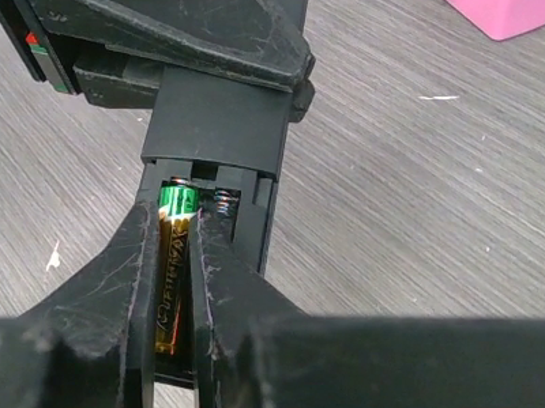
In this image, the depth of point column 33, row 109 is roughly 18.8 inches.
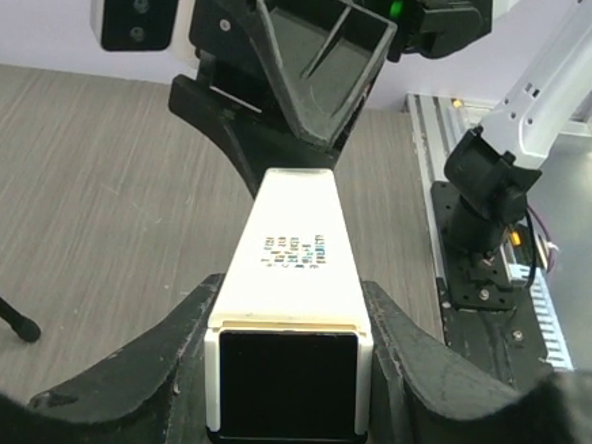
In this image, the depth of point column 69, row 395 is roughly 2.9 inches.
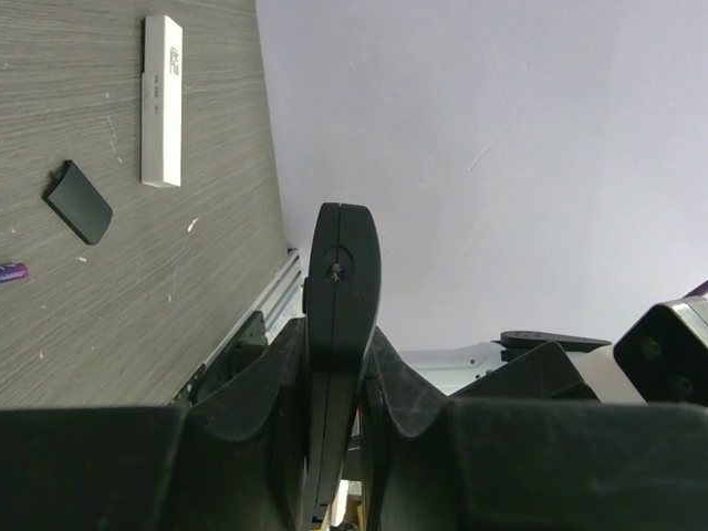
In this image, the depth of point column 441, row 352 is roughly 22.8 inches.
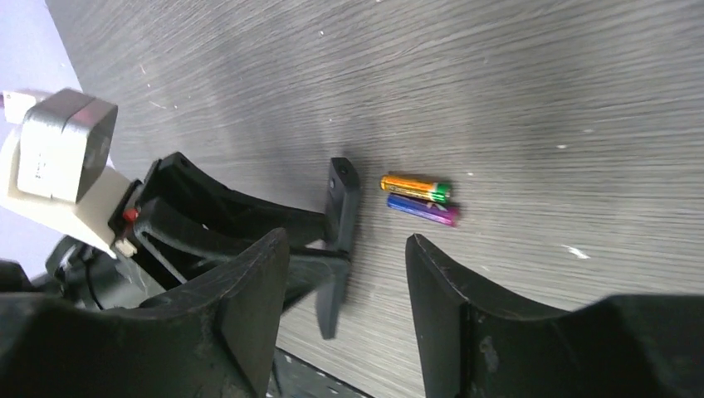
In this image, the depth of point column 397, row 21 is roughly 7.2 inches.
